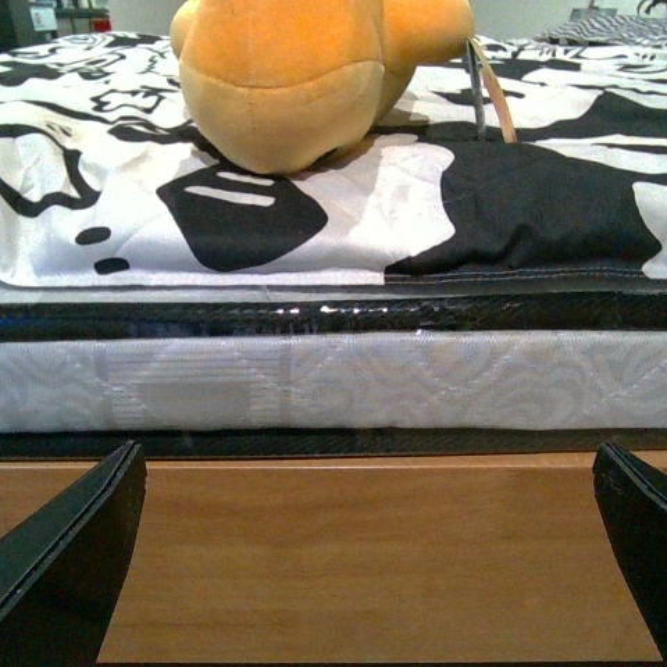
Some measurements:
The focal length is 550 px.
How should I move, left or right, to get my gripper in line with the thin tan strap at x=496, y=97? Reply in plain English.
The thin tan strap at x=496, y=97? right.

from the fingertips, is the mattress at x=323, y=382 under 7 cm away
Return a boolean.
false

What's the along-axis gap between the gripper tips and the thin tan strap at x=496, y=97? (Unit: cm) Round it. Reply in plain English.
Approx. 29 cm.

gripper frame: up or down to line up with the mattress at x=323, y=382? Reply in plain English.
To aim directly at the mattress at x=323, y=382, the end effector must shift, in its own frame, down.

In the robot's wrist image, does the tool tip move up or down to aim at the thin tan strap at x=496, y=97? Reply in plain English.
Shift up, then it points at the thin tan strap at x=496, y=97.

